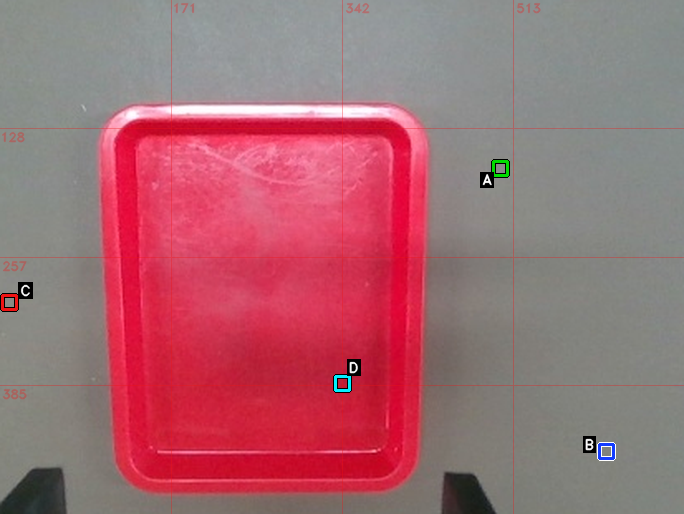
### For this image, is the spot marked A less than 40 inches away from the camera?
Yes

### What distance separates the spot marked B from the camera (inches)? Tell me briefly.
23.8 inches, roughly.

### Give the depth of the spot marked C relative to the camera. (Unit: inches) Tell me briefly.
Its depth is about 21.5 inches.

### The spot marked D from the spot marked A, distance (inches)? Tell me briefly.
roughly 9.2 inches

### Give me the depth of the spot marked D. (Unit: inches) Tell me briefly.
The depth is 22.7 inches.

